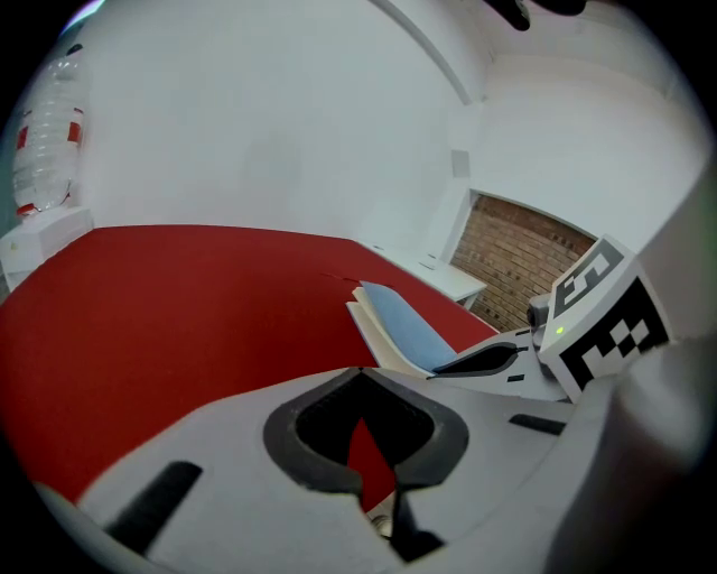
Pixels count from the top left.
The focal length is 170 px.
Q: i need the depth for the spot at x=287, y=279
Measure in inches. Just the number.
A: 13.1
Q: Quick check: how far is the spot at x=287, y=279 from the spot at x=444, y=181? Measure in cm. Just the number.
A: 139.8
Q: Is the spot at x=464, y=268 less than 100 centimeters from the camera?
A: No
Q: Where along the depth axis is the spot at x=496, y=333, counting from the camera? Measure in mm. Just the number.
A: 403
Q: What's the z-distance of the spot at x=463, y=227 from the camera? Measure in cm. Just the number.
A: 133.9
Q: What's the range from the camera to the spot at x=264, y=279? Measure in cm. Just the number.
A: 30.8
